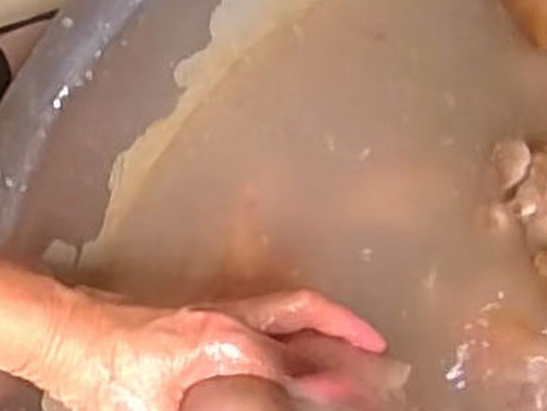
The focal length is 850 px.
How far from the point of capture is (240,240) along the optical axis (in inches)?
17.14

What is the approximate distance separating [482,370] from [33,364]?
20.3cm

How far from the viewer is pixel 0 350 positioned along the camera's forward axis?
0.323 meters

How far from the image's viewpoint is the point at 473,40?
451 millimetres

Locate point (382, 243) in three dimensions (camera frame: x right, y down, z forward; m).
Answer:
(0.055, 0.019, 0.426)

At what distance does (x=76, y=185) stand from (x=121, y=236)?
0.045 meters

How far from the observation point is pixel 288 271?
428 millimetres

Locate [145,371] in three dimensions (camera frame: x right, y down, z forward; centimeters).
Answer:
(-5.0, 6.4, 33.5)

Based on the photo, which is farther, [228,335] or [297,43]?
[297,43]

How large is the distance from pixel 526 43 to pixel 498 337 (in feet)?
0.518

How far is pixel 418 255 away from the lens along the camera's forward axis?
421 millimetres

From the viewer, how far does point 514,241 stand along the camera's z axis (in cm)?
41.3

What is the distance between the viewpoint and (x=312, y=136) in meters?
0.448

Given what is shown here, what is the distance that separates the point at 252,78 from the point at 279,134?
0.118 feet

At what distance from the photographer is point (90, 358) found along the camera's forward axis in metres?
0.329

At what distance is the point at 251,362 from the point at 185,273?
101mm

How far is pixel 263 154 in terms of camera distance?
17.66 inches

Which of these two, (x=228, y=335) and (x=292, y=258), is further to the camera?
(x=292, y=258)

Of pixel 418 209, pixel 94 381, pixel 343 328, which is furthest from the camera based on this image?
pixel 418 209

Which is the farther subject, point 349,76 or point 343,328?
point 349,76

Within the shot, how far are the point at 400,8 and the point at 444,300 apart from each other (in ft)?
0.532

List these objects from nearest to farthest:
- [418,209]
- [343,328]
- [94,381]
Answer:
[94,381] → [343,328] → [418,209]

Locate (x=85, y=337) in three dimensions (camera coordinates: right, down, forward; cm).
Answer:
(-7.1, 5.0, 33.0)
